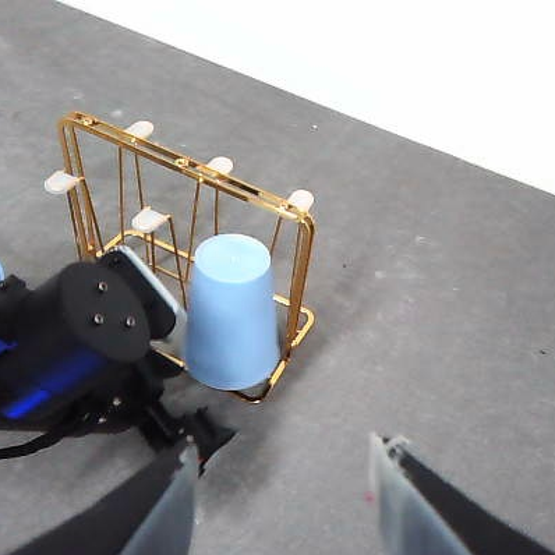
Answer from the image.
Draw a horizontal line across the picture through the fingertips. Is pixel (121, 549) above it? no
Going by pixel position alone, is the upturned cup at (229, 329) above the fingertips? yes
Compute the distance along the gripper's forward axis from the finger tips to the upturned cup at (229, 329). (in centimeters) 32.3
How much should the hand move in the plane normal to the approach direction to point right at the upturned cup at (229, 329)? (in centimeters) left by 5.0, then down by 9.6
